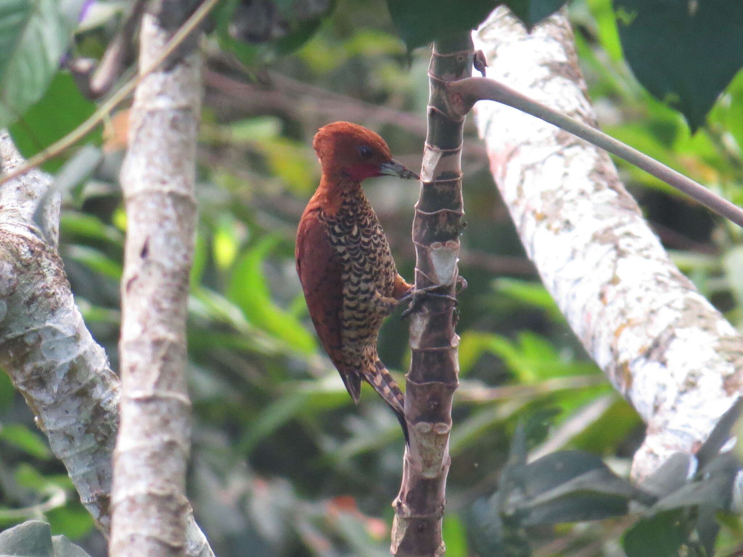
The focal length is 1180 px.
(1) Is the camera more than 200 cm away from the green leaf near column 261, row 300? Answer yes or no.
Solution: No
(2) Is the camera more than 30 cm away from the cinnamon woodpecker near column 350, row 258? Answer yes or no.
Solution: Yes
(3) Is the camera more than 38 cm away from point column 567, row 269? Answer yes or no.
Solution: Yes
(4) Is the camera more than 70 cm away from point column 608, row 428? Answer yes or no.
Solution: Yes
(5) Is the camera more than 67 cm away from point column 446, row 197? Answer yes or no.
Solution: No
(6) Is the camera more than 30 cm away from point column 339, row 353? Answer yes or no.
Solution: Yes
